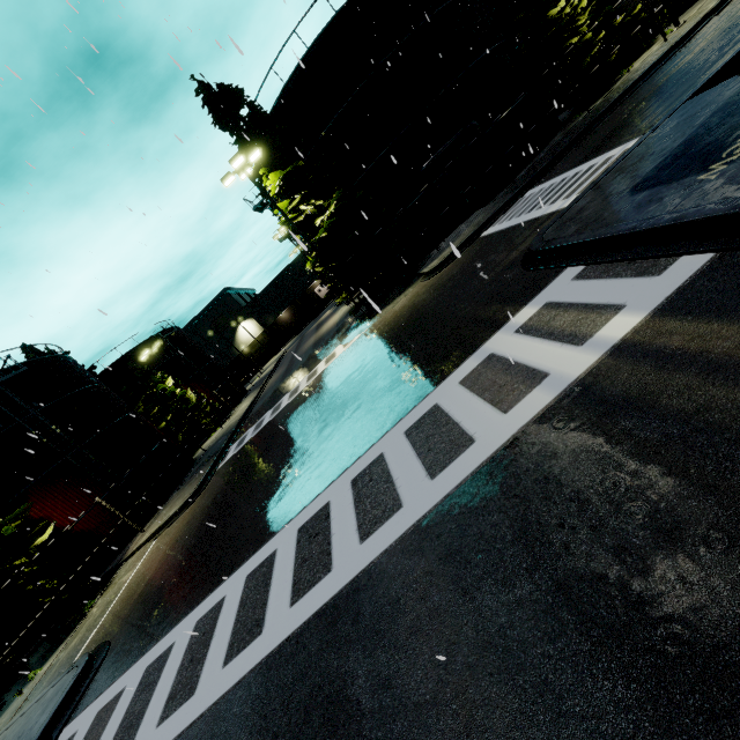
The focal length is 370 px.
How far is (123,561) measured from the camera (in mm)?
17719

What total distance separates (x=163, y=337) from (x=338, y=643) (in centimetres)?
4343

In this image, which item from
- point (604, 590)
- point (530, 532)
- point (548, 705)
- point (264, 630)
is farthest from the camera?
point (264, 630)

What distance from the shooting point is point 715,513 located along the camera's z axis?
260 centimetres

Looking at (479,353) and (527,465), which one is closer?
(527,465)

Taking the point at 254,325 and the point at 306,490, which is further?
the point at 254,325

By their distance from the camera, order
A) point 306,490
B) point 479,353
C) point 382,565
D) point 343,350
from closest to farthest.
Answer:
point 382,565
point 479,353
point 306,490
point 343,350

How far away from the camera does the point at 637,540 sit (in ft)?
9.27

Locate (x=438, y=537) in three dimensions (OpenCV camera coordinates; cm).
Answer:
(81, 197, 435)

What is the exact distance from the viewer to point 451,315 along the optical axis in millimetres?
10578

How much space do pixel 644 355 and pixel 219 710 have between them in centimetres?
689

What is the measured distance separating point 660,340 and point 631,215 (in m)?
3.52

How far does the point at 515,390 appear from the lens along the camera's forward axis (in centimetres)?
550

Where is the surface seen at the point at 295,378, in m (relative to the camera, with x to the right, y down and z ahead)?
(-5.06, 0.59, 25.12)

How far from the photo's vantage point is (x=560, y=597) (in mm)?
2916

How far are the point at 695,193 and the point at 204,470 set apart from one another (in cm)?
2298

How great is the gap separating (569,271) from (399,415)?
441 cm

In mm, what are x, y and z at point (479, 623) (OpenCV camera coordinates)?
(951, 2209, 3221)

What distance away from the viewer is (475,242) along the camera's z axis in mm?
16016

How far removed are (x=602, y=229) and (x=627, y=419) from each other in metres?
4.70

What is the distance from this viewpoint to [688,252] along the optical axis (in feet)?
16.2

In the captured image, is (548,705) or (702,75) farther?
(702,75)

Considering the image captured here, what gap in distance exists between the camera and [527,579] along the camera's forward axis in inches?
126
